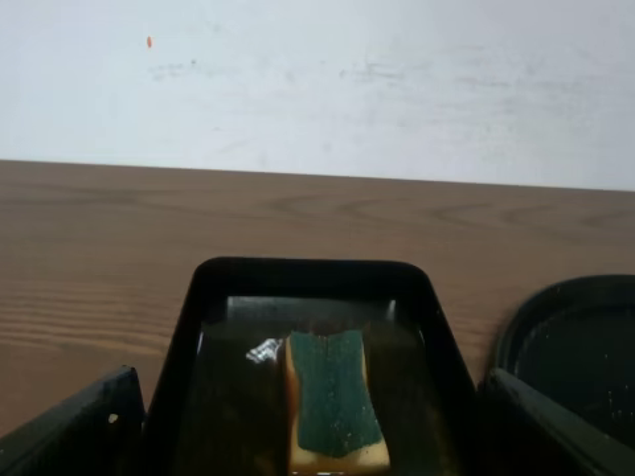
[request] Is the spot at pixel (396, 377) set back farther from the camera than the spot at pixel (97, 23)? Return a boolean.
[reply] false
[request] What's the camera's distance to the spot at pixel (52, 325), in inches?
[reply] 13 inches
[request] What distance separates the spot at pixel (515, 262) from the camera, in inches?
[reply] 18 inches
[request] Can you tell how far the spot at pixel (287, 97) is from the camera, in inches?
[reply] 22 inches
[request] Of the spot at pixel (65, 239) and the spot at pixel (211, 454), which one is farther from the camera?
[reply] the spot at pixel (65, 239)
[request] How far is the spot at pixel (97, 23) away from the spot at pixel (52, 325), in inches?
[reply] 15 inches
